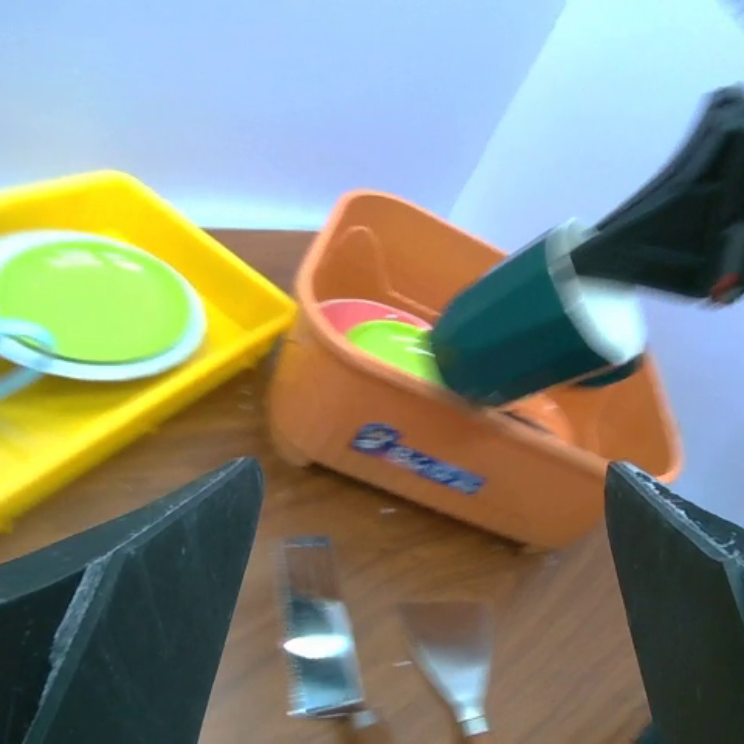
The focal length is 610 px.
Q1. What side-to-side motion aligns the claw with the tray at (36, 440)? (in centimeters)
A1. Roughly 31.1 cm to the left.

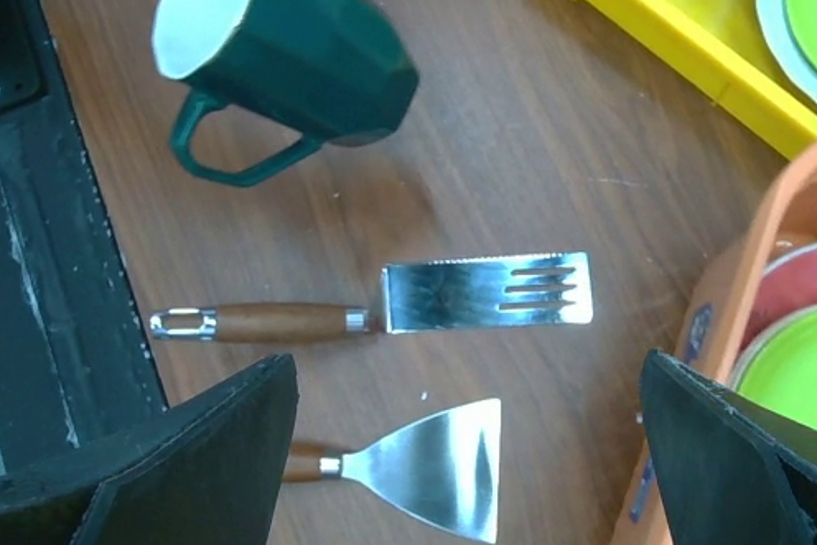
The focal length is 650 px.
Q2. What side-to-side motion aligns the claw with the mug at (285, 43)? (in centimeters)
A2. Roughly 7.9 cm to the left.

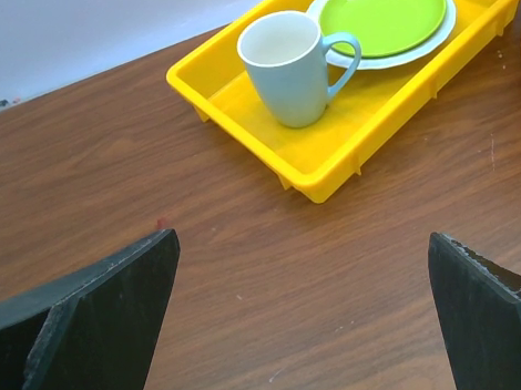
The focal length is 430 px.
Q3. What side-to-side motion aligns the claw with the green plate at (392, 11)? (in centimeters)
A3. Roughly 9.2 cm to the right.

